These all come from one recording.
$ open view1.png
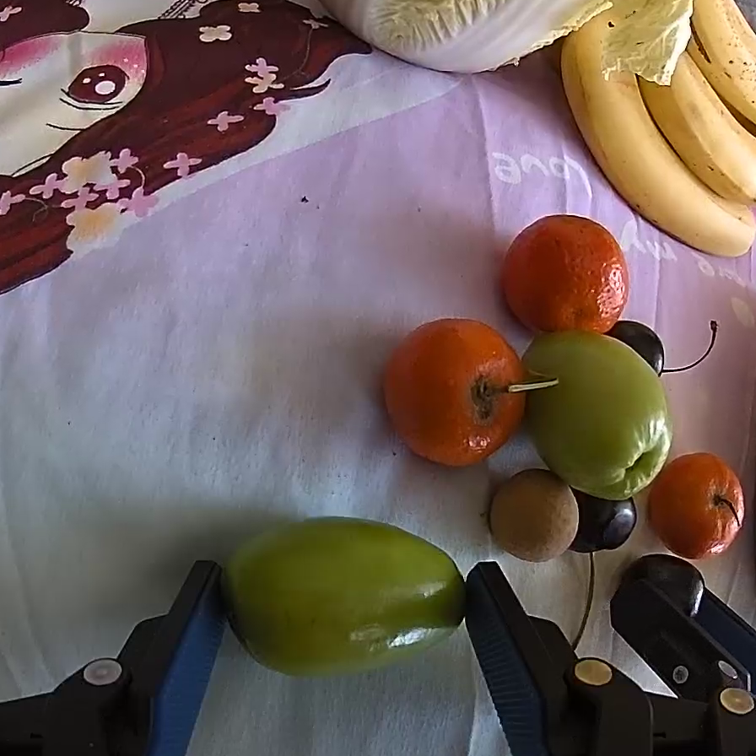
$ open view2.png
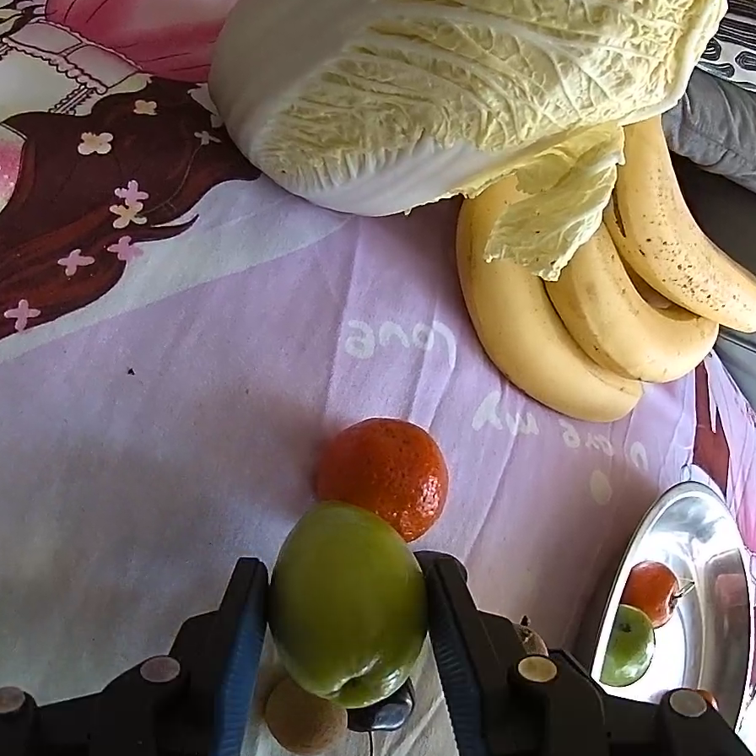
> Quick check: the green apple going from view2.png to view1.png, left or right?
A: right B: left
A: right
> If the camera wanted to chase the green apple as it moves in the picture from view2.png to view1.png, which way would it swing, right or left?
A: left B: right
B: right
